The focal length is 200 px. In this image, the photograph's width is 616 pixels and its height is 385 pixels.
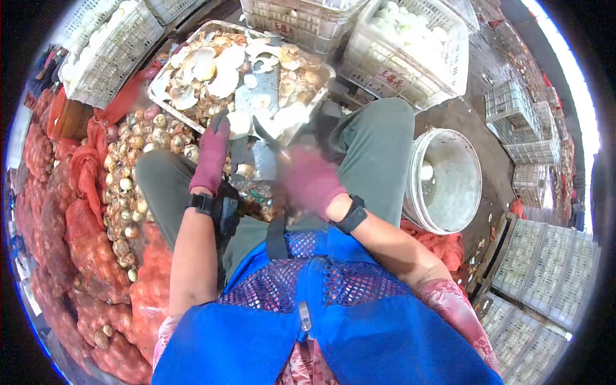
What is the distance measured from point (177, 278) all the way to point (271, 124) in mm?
370

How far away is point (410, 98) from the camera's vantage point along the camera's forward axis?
508 millimetres

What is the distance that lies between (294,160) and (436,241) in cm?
77.2

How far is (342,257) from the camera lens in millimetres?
265

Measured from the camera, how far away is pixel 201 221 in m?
0.297

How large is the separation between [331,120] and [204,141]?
47.7 cm

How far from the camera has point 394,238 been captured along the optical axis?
0.283m

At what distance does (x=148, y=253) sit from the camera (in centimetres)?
60.2

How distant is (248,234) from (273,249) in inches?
4.10

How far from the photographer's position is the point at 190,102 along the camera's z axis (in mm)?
419

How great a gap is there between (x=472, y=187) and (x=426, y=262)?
1.508 feet

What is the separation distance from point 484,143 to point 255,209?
1318 mm

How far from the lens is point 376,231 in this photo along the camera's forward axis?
0.953 feet

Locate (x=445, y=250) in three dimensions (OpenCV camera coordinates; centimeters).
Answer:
(61.4, 23.5, 68.2)

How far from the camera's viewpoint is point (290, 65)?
1.472 ft

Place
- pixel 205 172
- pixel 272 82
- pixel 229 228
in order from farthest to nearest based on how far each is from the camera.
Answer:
pixel 272 82
pixel 229 228
pixel 205 172

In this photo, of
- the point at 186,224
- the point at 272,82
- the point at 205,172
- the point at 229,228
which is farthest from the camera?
the point at 272,82

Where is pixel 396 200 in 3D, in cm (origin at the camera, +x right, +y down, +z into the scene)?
(17.2, 0.8, 34.2)

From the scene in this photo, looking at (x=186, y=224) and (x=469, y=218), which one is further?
(x=469, y=218)

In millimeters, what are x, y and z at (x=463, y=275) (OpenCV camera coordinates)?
(936, 468, 810)

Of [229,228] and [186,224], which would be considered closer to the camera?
[186,224]

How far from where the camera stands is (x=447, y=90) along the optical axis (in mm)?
374

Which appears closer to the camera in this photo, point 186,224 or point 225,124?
point 186,224
